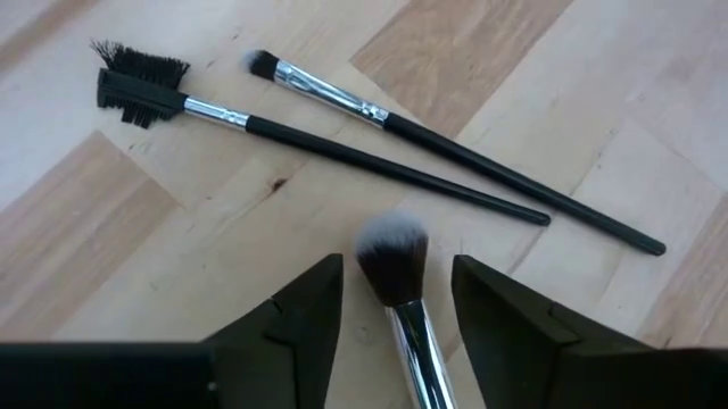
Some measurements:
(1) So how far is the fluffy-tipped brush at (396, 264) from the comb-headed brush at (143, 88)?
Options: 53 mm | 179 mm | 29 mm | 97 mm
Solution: 97 mm
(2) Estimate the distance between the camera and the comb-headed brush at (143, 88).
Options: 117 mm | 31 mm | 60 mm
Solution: 117 mm
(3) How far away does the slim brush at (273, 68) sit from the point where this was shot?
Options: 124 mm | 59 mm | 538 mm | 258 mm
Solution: 124 mm
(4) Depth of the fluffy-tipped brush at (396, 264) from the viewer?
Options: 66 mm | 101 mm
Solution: 101 mm
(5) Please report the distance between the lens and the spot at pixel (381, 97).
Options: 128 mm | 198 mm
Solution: 128 mm
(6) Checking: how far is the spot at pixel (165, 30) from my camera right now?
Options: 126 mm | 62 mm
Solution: 126 mm
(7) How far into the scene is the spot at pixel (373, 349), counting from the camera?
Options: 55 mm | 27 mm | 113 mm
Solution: 113 mm
